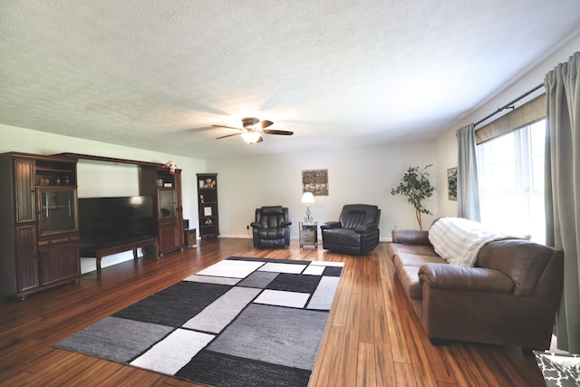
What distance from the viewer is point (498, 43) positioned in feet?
5.72

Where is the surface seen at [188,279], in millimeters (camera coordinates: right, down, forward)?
(-1590, 1342, 3562)

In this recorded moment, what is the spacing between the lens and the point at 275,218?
5.80 metres

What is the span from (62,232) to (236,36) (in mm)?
4007

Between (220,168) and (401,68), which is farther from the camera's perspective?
(220,168)

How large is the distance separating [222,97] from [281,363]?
2.59 meters

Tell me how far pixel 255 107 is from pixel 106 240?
3702 millimetres

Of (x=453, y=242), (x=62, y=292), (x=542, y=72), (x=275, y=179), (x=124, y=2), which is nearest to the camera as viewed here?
(x=124, y=2)

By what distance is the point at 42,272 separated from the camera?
126 inches

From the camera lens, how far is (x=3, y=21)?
4.44 feet

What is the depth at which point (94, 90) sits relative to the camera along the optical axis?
2285 millimetres

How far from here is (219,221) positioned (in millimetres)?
7133

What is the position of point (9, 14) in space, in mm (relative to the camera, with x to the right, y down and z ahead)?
(-1598, -1022, 1302)

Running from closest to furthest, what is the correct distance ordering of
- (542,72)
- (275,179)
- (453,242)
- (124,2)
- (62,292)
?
(124,2) < (542,72) < (453,242) < (62,292) < (275,179)

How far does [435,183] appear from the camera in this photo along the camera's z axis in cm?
544

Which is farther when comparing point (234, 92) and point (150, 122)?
point (150, 122)

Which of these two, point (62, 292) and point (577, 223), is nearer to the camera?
point (577, 223)

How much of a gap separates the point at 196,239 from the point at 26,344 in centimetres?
395

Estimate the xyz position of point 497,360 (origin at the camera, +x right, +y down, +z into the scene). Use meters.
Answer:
(1.59, 1.27, 1.74)

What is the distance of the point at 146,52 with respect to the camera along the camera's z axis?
1.69 metres

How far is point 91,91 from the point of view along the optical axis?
230 centimetres

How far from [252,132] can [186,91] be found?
3.45ft

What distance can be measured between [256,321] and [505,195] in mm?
3291
